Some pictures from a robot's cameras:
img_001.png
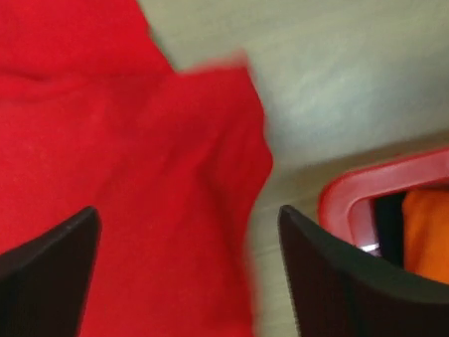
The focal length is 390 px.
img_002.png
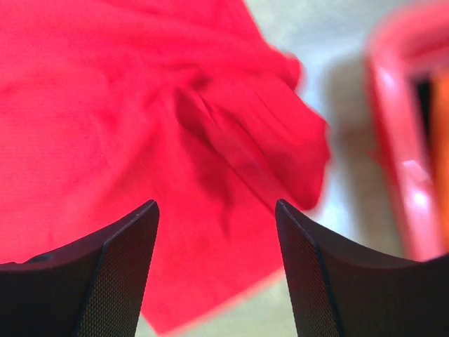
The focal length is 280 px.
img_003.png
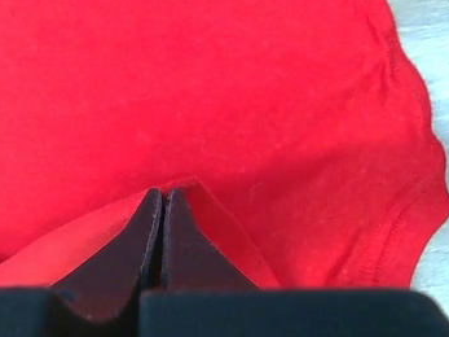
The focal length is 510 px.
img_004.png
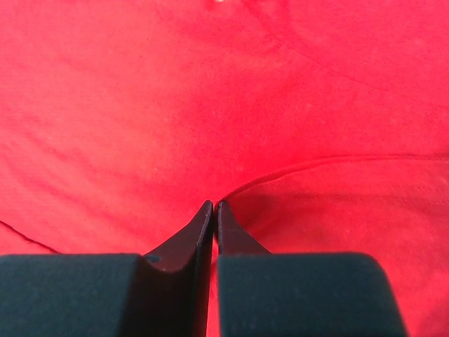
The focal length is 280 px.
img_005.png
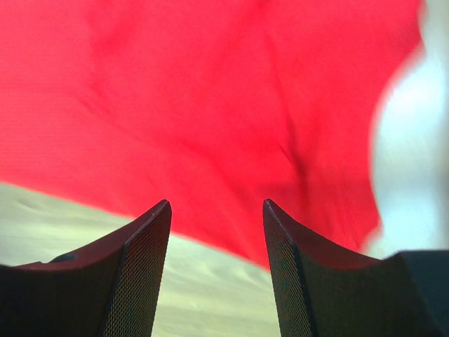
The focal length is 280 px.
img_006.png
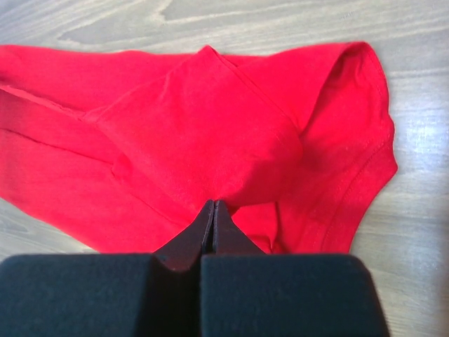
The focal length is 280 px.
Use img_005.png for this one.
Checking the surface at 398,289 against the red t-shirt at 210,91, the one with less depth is the surface at 398,289.
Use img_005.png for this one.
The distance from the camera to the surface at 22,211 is 33.2 centimeters.
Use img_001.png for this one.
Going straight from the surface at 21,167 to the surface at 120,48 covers 11.8 centimeters.
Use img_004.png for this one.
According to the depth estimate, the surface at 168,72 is 18.6 centimeters from the camera.
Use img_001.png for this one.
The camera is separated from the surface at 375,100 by 26.0 centimeters.
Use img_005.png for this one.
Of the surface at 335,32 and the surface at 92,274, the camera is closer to the surface at 92,274.
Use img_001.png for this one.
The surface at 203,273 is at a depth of 27.7 centimeters.
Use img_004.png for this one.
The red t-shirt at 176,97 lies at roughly 18.7 centimeters from the camera.
